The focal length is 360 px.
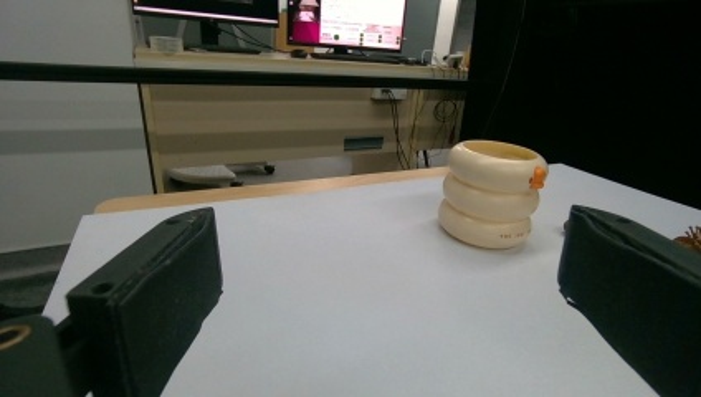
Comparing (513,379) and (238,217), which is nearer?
(513,379)

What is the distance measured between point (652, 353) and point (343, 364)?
193 millimetres

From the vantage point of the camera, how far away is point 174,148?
137.2 cm

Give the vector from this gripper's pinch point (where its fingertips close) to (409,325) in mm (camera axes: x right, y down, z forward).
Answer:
(34, 88, 157)

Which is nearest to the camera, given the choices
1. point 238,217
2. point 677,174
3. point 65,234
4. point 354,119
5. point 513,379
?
point 513,379

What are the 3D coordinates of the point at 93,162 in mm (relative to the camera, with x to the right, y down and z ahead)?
(-896, -124, 1238)

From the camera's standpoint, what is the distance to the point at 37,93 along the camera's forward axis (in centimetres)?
110.5

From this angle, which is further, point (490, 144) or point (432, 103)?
point (432, 103)

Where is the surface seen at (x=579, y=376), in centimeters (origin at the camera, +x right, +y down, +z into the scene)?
(15.1, 11.8, 23.6)

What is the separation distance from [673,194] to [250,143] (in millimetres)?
1526

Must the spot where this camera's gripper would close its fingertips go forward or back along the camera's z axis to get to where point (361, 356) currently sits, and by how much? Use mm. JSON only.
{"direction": "forward", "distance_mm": 125}

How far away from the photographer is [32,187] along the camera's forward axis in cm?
119.1

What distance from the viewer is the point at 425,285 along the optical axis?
1.047 feet

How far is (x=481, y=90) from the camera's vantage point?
5.029 feet

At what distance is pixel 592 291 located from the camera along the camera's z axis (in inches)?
3.06

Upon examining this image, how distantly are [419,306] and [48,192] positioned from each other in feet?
4.703

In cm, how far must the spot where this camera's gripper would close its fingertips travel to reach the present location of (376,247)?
26.4

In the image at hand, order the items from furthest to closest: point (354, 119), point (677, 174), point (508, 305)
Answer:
1. point (354, 119)
2. point (677, 174)
3. point (508, 305)

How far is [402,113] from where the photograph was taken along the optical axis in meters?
1.746

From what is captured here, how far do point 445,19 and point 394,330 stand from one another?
5551 mm

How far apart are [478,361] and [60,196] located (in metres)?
1.481

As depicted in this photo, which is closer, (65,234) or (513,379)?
(513,379)

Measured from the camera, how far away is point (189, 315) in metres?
0.075

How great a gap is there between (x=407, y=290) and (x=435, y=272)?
43 millimetres

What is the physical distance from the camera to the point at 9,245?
1.228m

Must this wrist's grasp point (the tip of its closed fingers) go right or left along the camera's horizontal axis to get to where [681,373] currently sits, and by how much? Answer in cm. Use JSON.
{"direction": "right", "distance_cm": 4.8}

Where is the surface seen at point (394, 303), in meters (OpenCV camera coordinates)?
(0.035, 0.085, 0.292)
